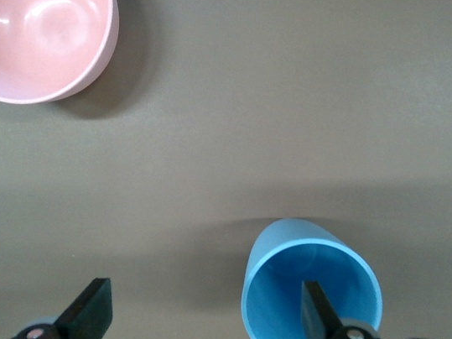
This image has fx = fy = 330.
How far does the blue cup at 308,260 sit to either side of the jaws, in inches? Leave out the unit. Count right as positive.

3

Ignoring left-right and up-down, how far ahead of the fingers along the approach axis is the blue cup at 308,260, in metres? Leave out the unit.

0.11

